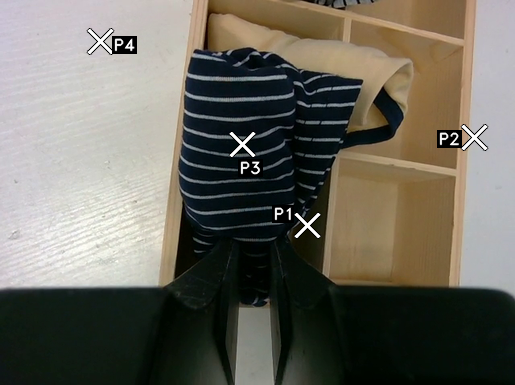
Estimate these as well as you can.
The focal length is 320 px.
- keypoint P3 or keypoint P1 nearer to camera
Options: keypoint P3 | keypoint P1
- keypoint P3
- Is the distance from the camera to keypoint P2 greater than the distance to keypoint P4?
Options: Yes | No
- Yes
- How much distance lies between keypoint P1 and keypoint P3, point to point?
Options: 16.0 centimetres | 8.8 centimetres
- 8.8 centimetres
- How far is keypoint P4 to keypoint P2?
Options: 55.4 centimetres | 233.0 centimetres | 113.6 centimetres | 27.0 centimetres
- 27.0 centimetres
